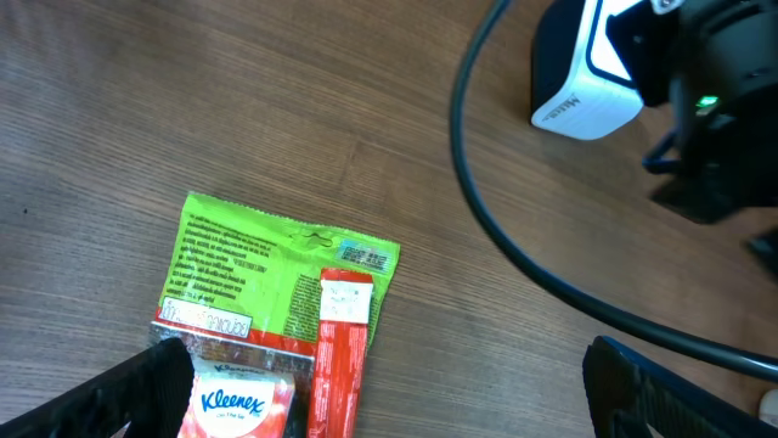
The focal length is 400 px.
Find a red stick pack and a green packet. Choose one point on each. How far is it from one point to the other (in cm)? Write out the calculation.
Red stick pack: pixel (347, 286), depth ~ 24.6 cm
Green packet: pixel (241, 292), depth ~ 22.8 cm
Offset across the image ~ 5.9 cm
Depth offset = 24.6 - 22.8 = 1.8 cm
Straight-line distance = sqrt(offset across the image**2 + depth offset**2) = sqrt(5.9**2 + 1.8**2) = 6.2 cm
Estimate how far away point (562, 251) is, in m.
0.36
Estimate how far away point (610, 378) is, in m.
0.08
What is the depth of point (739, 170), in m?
0.14
